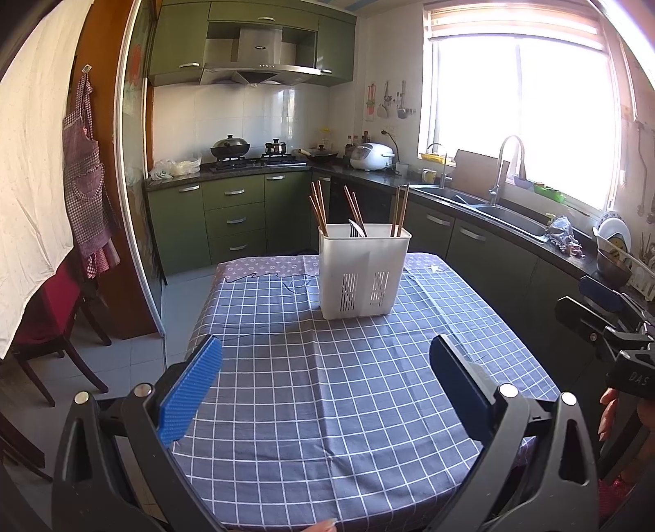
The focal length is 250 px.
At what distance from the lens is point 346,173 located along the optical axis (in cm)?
161.9

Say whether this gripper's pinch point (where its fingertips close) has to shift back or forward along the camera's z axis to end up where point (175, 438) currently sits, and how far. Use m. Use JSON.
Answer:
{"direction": "back", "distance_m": 0.071}

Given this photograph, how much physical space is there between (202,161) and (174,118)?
1.619 ft

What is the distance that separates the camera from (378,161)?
1715 mm

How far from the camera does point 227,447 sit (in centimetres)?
22.2

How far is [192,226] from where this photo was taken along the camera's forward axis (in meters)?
1.634

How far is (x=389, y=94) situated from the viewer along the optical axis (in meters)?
1.670

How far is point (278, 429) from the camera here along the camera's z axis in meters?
0.255

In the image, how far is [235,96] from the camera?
1762mm

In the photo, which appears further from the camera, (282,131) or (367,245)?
(282,131)

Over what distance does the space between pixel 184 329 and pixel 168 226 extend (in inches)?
29.22

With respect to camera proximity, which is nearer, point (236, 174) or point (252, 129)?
point (236, 174)

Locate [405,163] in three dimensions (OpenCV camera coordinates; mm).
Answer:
(625, -813, 1770)

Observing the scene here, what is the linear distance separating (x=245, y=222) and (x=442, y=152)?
5.166ft

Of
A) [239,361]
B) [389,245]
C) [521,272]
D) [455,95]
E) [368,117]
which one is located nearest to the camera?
[239,361]

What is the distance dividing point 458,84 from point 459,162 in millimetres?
630

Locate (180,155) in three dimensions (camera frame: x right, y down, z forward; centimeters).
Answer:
(-124.9, -97.1, 175.1)

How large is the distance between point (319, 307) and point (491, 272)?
78.3 cm

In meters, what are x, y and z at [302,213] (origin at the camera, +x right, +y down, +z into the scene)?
(-0.190, -0.461, 2.071)

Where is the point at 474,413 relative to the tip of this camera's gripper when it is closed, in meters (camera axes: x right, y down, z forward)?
(0.051, 0.014, -0.067)

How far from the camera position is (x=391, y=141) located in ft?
5.984

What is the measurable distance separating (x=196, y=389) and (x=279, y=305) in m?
0.396

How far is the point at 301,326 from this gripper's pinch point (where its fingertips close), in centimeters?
30.6

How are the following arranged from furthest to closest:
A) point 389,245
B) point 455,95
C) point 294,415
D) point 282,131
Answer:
point 282,131
point 455,95
point 389,245
point 294,415

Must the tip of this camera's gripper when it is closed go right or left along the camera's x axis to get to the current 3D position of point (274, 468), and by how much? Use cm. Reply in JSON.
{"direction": "left", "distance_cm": 5.6}

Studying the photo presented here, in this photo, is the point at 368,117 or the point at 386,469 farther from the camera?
the point at 368,117

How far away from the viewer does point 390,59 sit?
1512 mm
